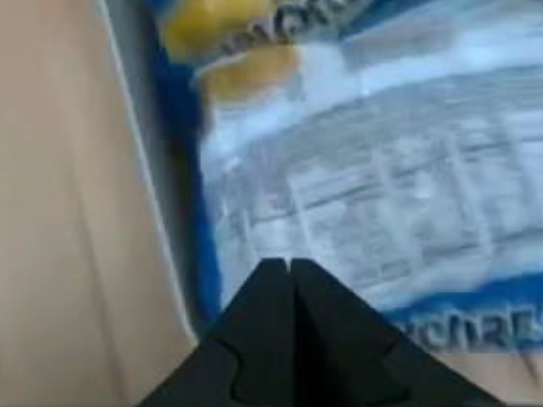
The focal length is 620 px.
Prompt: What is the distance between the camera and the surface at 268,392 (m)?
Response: Roughly 0.063 m from the viewpoint.

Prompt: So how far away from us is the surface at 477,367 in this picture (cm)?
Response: Its depth is about 23.5 cm.

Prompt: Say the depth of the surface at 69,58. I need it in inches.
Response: It's 9.0 in away.

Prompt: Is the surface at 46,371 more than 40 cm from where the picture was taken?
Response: No

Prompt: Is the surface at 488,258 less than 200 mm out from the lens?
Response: Yes

